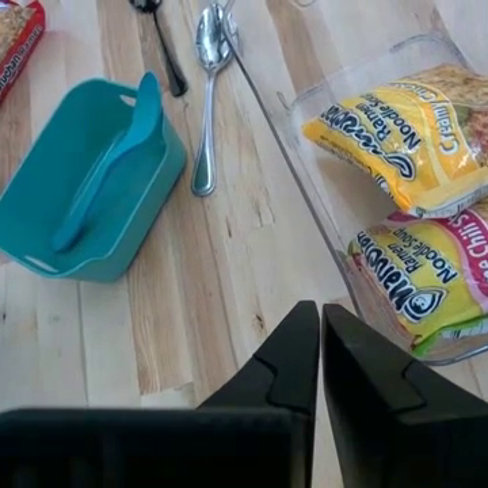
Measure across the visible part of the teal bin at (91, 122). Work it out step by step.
Actual span ≈ 11.4 cm
Opposite edges: (38, 139), (157, 213)
Apparent span = √((157 - 38)² + (213 - 139)²) = 140 px
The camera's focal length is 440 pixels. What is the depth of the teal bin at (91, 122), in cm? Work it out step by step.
Distance = focal length · actual span / apparent span = 440 · 11.4 / 140 = 35.8 cm
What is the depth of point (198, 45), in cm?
40.1
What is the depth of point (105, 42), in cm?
45.3
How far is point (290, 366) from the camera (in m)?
0.07
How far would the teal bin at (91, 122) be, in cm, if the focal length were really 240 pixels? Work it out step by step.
Distance = focal length · actual span / apparent span = 240 · 11.4 / 140 = 19.5 cm
